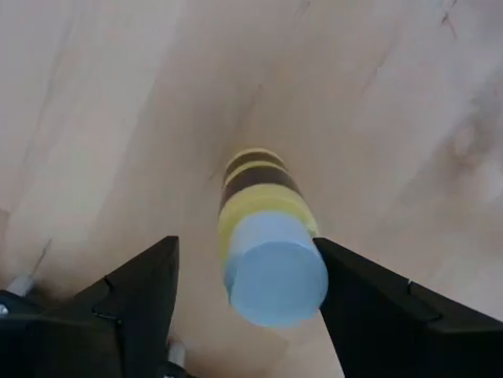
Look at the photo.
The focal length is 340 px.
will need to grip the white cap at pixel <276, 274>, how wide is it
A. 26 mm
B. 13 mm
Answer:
A. 26 mm
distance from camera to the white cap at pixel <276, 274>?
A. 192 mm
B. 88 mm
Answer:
B. 88 mm
